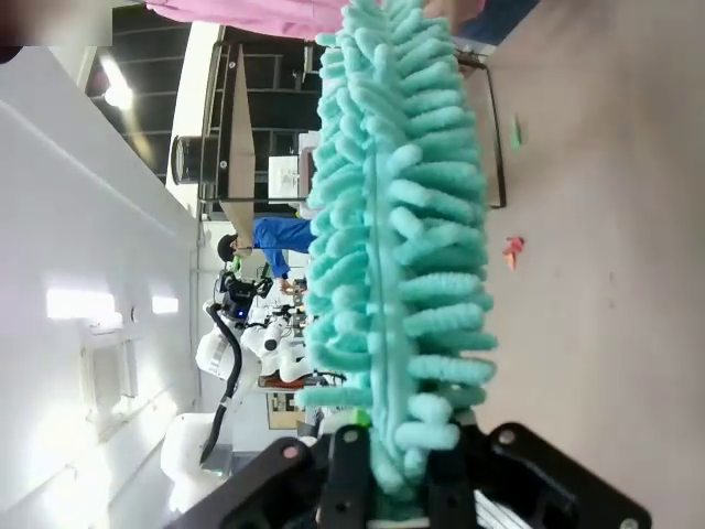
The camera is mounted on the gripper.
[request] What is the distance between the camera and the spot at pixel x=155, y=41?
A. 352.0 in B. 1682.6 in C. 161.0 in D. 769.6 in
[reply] C.
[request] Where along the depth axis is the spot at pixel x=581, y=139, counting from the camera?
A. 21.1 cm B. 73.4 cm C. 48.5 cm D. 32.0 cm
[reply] D.
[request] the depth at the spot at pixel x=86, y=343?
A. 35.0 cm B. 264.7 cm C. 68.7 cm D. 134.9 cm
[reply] B.
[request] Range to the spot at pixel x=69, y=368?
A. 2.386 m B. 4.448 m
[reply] A.
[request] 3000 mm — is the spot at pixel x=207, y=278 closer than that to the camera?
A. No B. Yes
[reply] A.
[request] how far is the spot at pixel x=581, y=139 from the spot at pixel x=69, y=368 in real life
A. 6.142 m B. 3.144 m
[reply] B.
